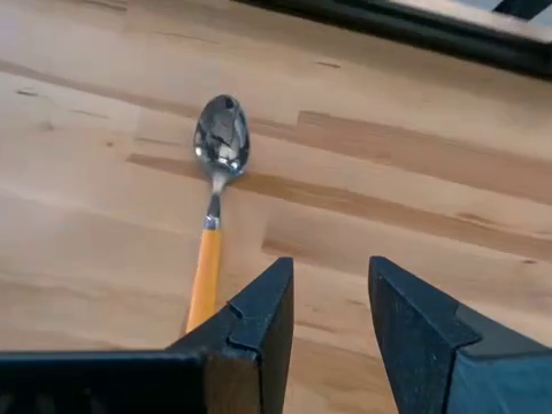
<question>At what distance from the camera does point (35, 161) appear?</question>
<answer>29.1 centimetres.</answer>
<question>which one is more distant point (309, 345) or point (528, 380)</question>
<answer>Point (309, 345).</answer>
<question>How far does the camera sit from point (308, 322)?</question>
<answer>28.5 centimetres.</answer>
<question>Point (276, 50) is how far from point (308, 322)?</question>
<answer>21.2 centimetres.</answer>
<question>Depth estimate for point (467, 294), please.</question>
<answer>28.4 centimetres.</answer>
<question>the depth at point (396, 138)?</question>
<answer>28.7 centimetres.</answer>
